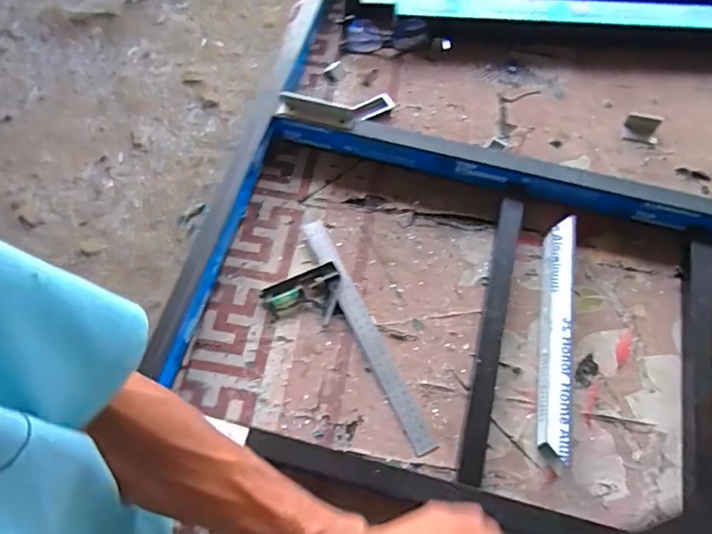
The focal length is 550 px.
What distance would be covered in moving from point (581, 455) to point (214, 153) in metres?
1.380

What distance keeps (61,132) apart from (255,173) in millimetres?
1317

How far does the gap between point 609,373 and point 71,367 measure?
1.842 feet

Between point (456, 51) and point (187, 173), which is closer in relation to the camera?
point (456, 51)

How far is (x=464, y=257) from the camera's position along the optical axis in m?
0.692

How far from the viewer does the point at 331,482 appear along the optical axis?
51.9 centimetres

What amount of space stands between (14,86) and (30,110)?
0.284 ft

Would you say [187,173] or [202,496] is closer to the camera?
[202,496]

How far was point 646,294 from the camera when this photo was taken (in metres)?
0.674

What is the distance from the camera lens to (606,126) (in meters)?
0.795

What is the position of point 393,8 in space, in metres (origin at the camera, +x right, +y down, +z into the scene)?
(0.057, -0.394, 0.845)

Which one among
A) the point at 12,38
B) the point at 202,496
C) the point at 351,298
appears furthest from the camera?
the point at 12,38

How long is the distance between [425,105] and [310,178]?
0.211 meters

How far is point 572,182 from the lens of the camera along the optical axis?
2.268 feet

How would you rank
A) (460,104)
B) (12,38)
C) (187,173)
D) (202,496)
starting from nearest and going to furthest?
1. (202,496)
2. (460,104)
3. (187,173)
4. (12,38)

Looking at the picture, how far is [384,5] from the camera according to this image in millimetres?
845

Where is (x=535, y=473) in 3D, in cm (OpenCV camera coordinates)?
(18.8, 21.6, 58.1)

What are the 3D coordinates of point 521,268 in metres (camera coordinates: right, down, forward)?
(0.205, 0.002, 0.686)

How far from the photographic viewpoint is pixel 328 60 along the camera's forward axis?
0.839 meters

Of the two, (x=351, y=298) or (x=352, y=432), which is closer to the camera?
(x=352, y=432)

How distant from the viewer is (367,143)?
0.727 metres

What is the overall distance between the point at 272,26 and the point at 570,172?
1505 millimetres

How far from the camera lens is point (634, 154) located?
0.772 metres
